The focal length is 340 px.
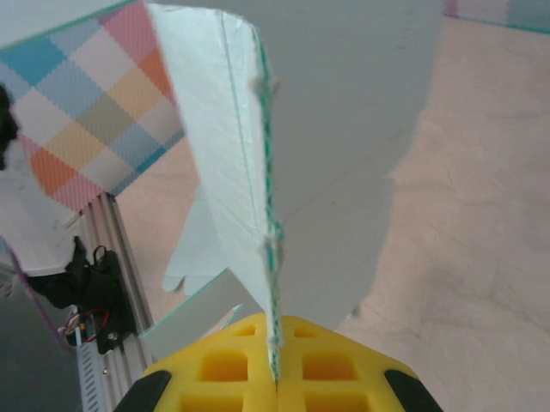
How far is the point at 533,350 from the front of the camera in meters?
0.30

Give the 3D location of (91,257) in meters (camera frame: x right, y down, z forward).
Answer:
(-0.367, 0.102, 0.686)

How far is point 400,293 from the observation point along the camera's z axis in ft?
1.23

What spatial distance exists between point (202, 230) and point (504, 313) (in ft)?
1.41

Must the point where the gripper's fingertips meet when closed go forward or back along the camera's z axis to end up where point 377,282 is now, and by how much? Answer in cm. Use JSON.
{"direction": "forward", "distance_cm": 30.0}

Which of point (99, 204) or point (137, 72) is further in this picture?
point (99, 204)

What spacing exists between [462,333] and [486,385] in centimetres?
4.7

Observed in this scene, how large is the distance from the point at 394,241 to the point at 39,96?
0.69 m

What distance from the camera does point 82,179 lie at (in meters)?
0.77

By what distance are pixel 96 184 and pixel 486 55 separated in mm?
811

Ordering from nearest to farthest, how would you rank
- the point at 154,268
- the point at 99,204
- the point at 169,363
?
the point at 169,363
the point at 154,268
the point at 99,204

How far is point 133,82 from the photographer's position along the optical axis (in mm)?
714

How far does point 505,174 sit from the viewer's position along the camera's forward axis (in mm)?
391

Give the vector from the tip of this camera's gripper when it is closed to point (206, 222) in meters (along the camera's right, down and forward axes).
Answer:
(-0.112, -0.008, 0.486)

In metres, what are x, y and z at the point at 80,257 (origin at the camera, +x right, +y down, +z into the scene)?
(-0.288, 0.075, 0.507)

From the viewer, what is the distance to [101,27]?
2.070ft

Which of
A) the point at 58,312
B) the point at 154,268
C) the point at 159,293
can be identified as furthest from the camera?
the point at 58,312

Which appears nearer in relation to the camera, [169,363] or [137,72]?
[169,363]

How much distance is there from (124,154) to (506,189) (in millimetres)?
744

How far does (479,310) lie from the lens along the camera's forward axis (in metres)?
0.33

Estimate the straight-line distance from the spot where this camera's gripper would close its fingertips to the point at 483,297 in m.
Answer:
0.33

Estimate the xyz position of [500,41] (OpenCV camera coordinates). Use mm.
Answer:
(341, -246, 497)

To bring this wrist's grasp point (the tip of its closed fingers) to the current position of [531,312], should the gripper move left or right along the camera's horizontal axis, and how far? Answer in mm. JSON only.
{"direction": "right", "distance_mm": 242}

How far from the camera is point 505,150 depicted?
406 mm

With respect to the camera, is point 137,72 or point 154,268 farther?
point 137,72

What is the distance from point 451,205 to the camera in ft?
1.32

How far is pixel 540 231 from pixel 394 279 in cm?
15.3
